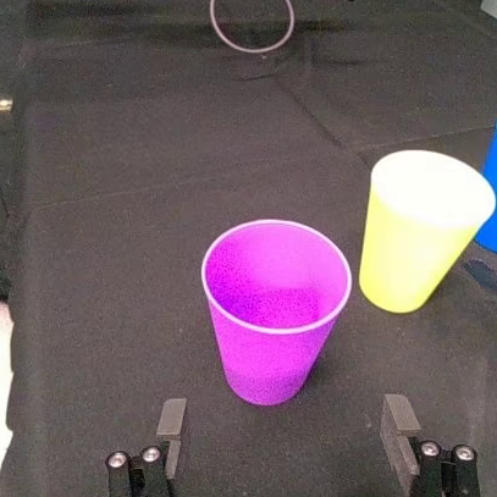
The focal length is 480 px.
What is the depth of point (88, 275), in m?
0.304
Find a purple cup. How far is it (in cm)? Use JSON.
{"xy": [276, 277], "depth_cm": 24.7}
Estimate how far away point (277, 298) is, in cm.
25.6
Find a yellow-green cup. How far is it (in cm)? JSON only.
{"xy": [430, 202], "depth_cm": 25.8}
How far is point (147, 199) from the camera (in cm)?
35.7
